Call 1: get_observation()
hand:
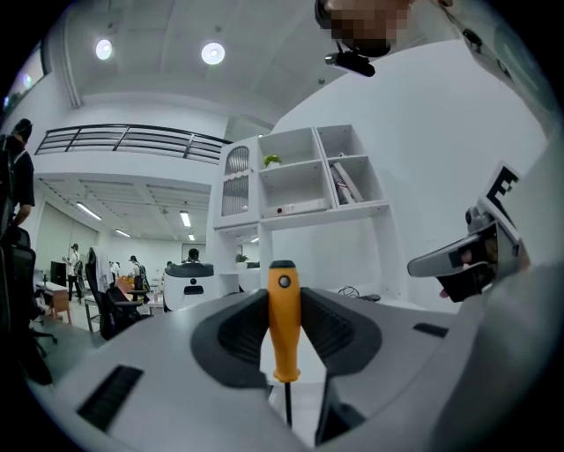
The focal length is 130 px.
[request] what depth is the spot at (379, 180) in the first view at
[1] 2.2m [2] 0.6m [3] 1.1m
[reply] 2
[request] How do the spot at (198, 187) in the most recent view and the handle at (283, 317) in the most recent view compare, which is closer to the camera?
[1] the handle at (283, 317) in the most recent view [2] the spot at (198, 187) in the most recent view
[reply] 1
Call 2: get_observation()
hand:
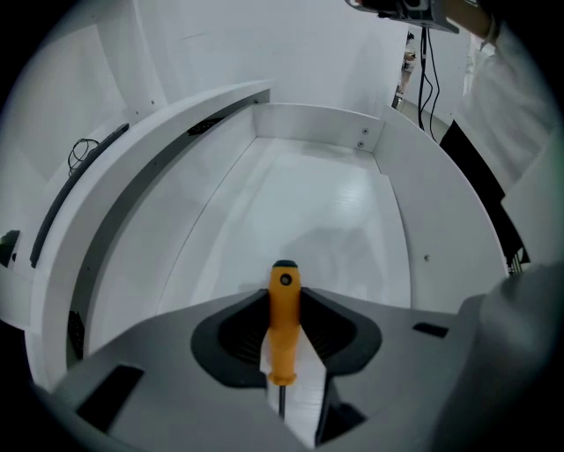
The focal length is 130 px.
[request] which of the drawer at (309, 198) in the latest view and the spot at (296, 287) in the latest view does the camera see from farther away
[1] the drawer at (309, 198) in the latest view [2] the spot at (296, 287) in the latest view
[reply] 1
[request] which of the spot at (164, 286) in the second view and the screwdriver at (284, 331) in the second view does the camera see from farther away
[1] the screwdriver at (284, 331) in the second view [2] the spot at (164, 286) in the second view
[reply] 2
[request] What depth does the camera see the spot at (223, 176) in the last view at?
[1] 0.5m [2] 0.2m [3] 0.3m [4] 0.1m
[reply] 2
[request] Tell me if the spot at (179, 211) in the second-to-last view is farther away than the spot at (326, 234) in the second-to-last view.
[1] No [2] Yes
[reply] 2
